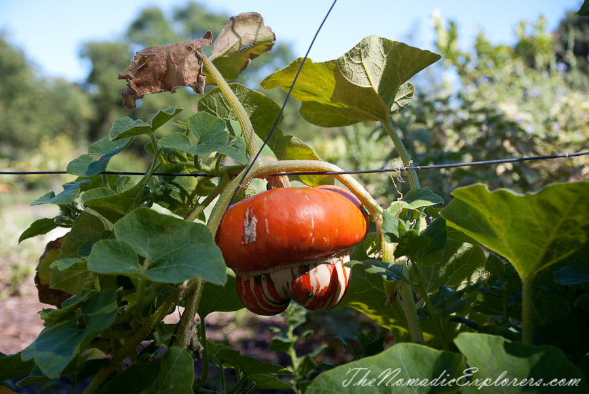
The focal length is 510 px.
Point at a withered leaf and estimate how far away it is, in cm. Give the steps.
Position in the image: (165, 69)
Opposite edges: (120, 96), (210, 44)
Size in pixels = √((210 - 120)² + (96 - 44)²) = 104 px
True size ≈ 13.7 cm
Depth = focal length · true size / size in pixels = 510 · 13.7 / 104 = 67.2 cm
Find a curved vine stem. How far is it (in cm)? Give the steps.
Position in the image: (233, 106)
Opposite edges: (199, 50), (257, 152)
Size in pixels = √((257 - 199)² + (152 - 50)²) = 117 px
True size ≈ 16.5 cm
Depth = focal length · true size / size in pixels = 510 · 16.5 / 117 = 71.9 cm
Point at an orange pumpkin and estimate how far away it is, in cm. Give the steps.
Position in the image: (291, 246)
Opposite edges: (233, 269), (366, 216)
Size in pixels = √((366 - 233)² + (269 - 216)²) = 143 px
True size ≈ 17.6 cm
Depth = focal length · true size / size in pixels = 510 · 17.6 / 143 = 62.8 cm
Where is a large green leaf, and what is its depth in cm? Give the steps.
Position in the image: (355, 82)
Opposite edges: (264, 88), (440, 57)
Size in pixels = √((440 - 264)² + (88 - 57)²) = 179 px
True size ≈ 27.5 cm
Depth = focal length · true size / size in pixels = 510 · 27.5 / 179 = 78.4 cm
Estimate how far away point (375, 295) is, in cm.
76.6
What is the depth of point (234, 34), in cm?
78.9
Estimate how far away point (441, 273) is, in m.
0.772
